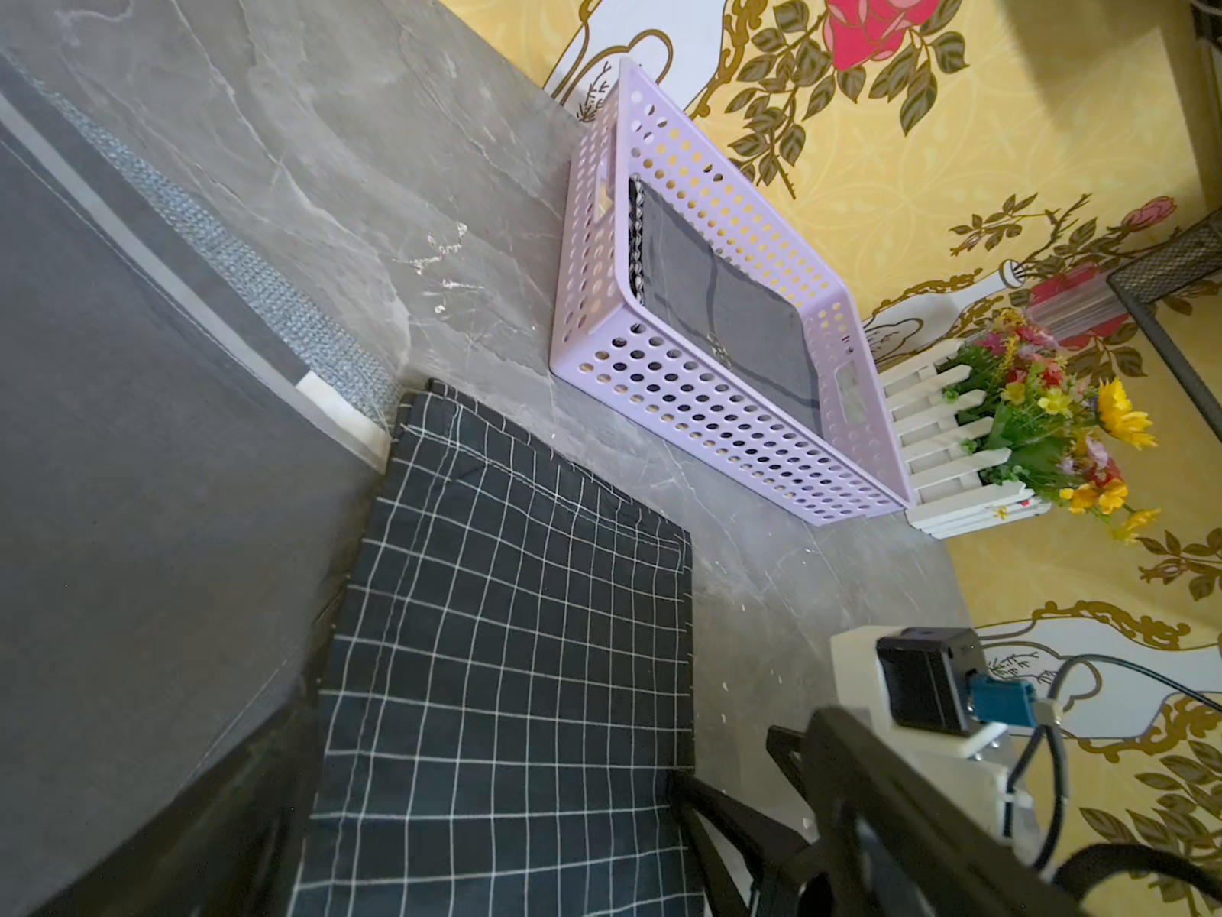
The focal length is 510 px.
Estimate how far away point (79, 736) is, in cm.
14.8
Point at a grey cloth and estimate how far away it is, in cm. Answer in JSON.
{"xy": [690, 288], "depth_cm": 42.0}
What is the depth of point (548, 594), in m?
0.26
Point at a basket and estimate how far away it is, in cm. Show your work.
Position in the image: (837, 475)
Edges: (569, 190), (876, 514)
Span in pixels = sqrt((876 - 569)^2 + (514 - 190)^2) = 446 px
True span ≈ 35.6 cm
Depth = focal length * true span / span in pixels = 510 * 35.6 / 446 = 40.7 cm
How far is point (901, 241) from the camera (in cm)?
64.4
